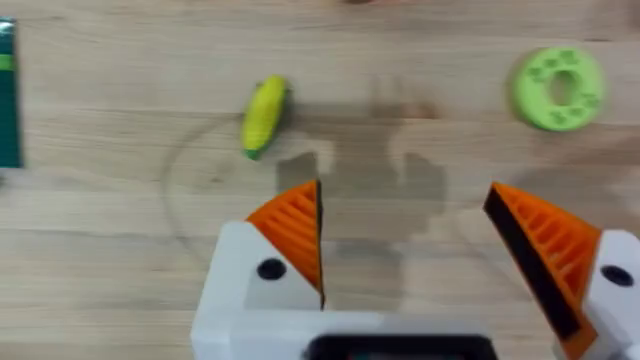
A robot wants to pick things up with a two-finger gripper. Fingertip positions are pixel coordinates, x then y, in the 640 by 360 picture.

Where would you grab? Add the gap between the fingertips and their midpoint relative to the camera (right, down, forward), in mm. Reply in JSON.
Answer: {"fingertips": [[240, 112], [288, 125]], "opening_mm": 54, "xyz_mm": [-58, -72, 402]}

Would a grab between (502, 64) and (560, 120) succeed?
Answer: No

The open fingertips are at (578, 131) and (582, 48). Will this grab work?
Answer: Yes

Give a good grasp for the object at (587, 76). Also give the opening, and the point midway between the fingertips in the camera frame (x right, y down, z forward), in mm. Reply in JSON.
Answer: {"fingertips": [[530, 51], [533, 134]], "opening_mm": 90, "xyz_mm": [237, -100, 402]}

